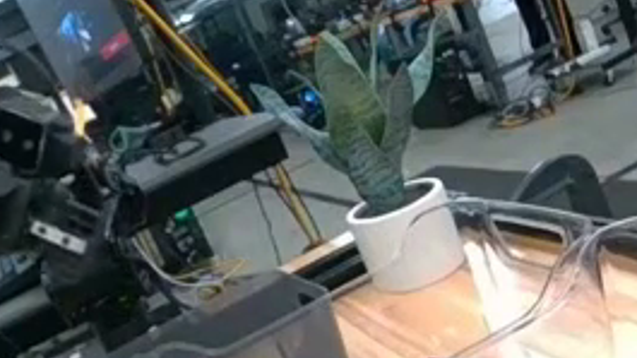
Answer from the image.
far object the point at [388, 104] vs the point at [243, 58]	the point at [243, 58]
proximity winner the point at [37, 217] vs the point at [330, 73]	the point at [37, 217]
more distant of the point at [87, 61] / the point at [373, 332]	the point at [87, 61]
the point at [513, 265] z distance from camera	0.675 meters
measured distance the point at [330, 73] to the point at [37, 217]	0.280 meters
